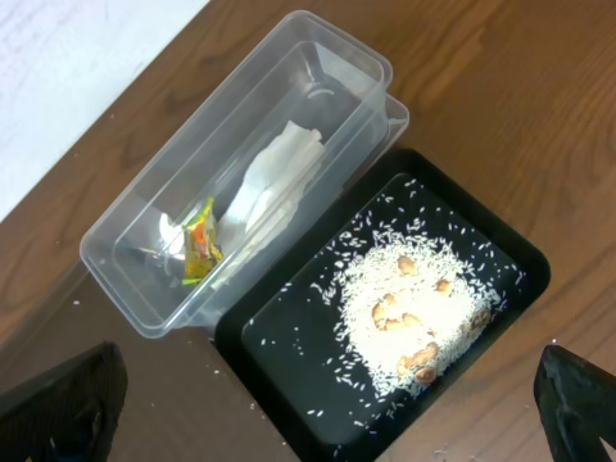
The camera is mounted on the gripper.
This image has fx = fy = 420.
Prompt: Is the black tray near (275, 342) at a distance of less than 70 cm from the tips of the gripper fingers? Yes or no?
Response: Yes

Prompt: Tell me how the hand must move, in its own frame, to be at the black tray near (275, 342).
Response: Left: 5.2 cm, down: 20.9 cm, forward: 26.5 cm

